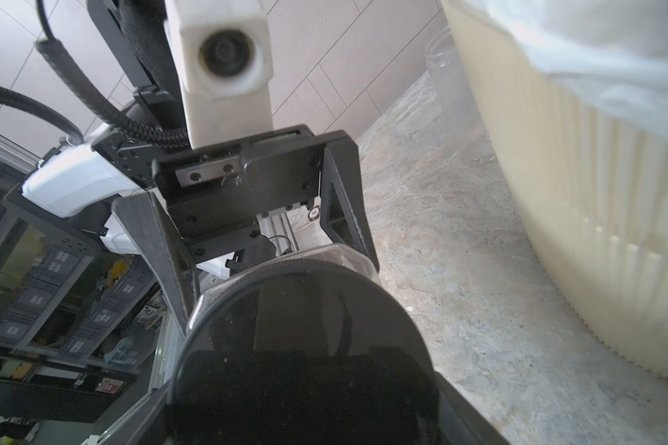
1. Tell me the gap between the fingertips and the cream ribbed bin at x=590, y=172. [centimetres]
Approximately 12.7 cm.
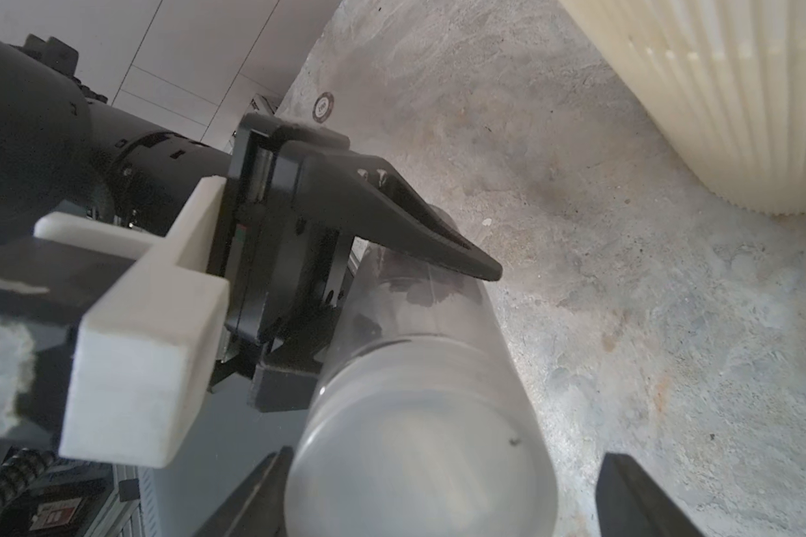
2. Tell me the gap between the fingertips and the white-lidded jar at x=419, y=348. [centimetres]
Approximately 2.5 cm.
